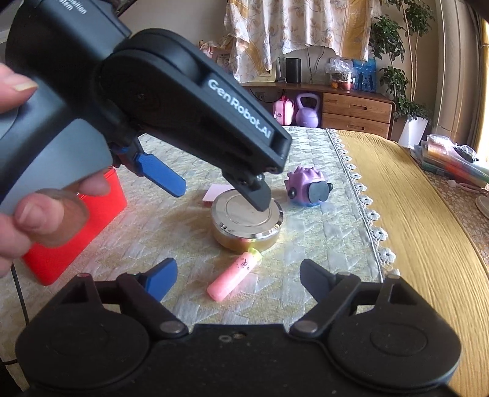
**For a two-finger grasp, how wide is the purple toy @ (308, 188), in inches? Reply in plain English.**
About 2.1 in, judging by the image.

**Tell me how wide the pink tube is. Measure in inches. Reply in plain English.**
Roughly 0.6 in.

